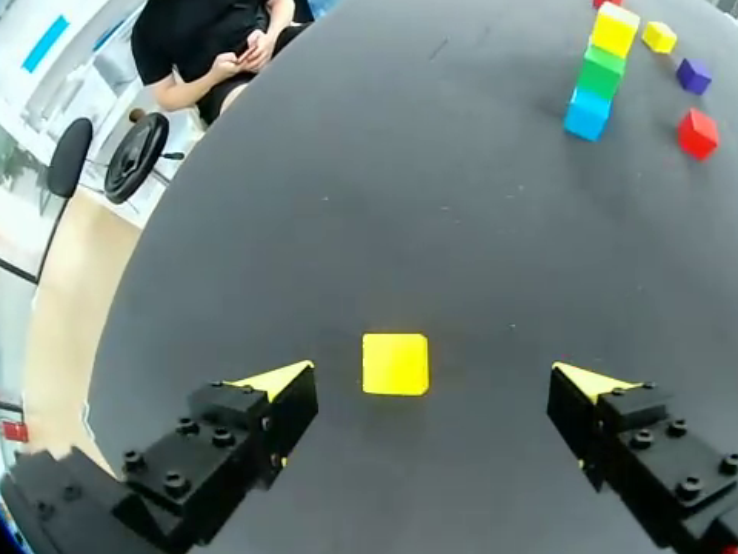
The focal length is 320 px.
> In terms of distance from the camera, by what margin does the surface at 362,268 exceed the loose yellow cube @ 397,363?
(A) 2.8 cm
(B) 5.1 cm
(B)
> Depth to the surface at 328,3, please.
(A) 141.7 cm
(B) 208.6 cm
(A)
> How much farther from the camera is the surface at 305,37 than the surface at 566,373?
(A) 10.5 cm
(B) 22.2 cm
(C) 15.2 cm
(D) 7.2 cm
(B)
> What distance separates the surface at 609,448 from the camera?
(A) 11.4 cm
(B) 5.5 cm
(B)
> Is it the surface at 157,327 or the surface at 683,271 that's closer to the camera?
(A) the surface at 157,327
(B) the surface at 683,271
(B)
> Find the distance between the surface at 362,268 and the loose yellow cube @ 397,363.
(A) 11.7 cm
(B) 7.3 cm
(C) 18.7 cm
(B)
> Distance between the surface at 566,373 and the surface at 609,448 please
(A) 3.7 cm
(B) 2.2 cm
(A)
